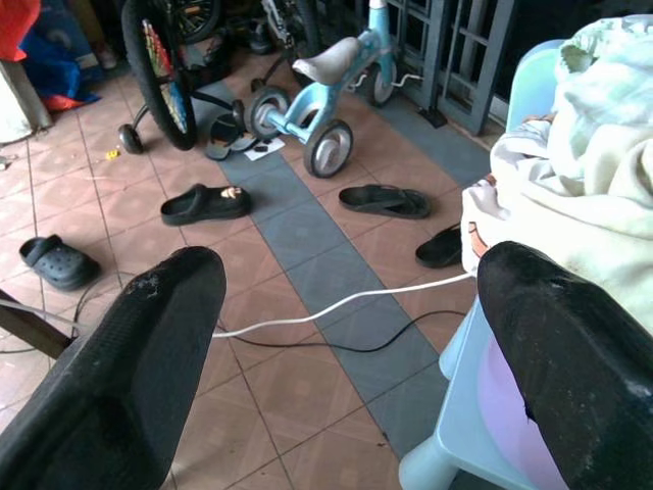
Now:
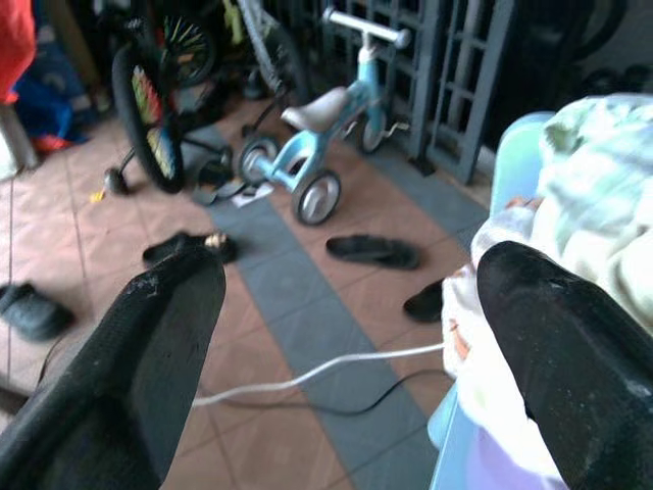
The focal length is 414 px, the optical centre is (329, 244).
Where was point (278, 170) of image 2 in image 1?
[289, 124]
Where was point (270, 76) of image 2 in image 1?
[279, 27]
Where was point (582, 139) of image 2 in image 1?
[597, 57]
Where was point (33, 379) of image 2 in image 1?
[66, 325]
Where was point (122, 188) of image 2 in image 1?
[136, 145]
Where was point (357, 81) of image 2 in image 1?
[368, 29]
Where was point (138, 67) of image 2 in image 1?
[145, 20]
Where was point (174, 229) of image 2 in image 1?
[190, 183]
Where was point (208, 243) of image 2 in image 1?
[224, 195]
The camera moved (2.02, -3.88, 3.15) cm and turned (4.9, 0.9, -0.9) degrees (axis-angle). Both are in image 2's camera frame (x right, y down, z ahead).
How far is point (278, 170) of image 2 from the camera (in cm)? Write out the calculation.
Same point in image 1: (289, 124)
Lens distortion: small
Without the rotation = (289, 124) rotated by (-4.9, -0.9, 0.9) degrees = (285, 161)
Disparity in y = 161 - 170 = -9 px, too small to triangulate
Depth by eye ≈ 123.4 cm
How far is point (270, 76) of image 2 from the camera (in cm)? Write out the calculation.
Same point in image 1: (279, 27)
Lens distortion: small
Without the rotation = (279, 27) rotated by (-4.9, -0.9, 0.9) degrees = (278, 69)
Disparity in x = 278 - 270 = 8 px, too small to triangulate
Depth by eye ≈ 138.2 cm
